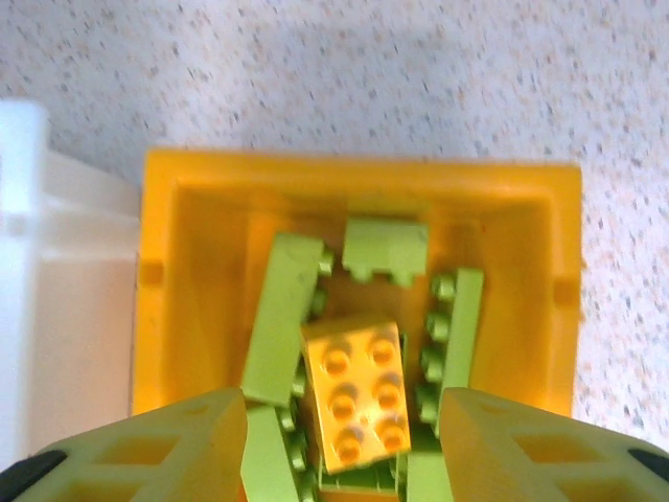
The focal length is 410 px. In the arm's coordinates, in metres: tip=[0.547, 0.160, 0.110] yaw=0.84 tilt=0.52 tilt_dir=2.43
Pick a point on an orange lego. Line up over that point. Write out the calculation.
Orange lego: at (353, 355)
Going straight down, the gripper lands at: (342, 366)
Error right in the image ≈ 0.004 m
Error up in the image ≈ 0.003 m
Image right, in the arm's axes = (cos(yaw), sin(yaw)) = (cos(0.84), sin(0.84)) = (0.667, 0.745)
Image up, in the arm's axes = (-sin(yaw), cos(yaw)) = (-0.745, 0.667)
Move = error right × image right + error up × image up = 0.004 × (0.667, 0.745) + 0.003 × (-0.745, 0.667) = (0.000, 0.005) m
Target = tip + move = (0.547, 0.160) + (0.000, 0.005) = (0.547, 0.165) m
Distance to move = √(0.000² + 0.005²) = 0.005 m
Lined up before the move (within 0.02 m)? 0.005 < 0.02, so yes
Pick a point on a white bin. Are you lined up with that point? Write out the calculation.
White bin: at (68, 214)
Going straight down, the gripper lands at: (342, 366)
Error right in the image ≈ -0.086 m
Error up in the image ≈ 0.049 m
Image right, in the arm's axes = (cos(yaw), sin(yaw)) = (cos(0.84), sin(0.84)) = (0.667, 0.745)
Image up, in the arm's axes = (-sin(yaw), cos(yaw)) = (-0.745, 0.667)
Move = error right × image right + error up × image up = -0.086 × (0.667, 0.745) + 0.049 × (-0.745, 0.667) = (-0.094, -0.031) m
Target = tip + move = (0.547, 0.160) + (-0.094, -0.031) = (0.453, 0.129) m
Distance to move = √((-0.094)² + (-0.031)²) = 0.099 m
Lined up (within 0.02 m)? 0.099 ≥ 0.02, so no
